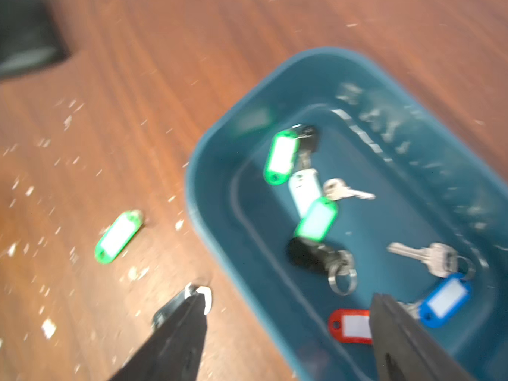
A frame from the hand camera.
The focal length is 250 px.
A horizontal scan of the image sees the green key tag at [125, 226] before the orange-red tag at [349, 328]. At which edge, left or right, does the scan finish?
right

A tight bounding box around the green key tag at [125, 226] must grow to also include the orange-red tag at [349, 328]. Which side edge has to be pushed outward, the right or left one?
right

When a scanner sweeps this picture from top to bottom, does it reach the orange-red tag at [349, 328] later than the bright green tagged key at [284, 143]?
yes

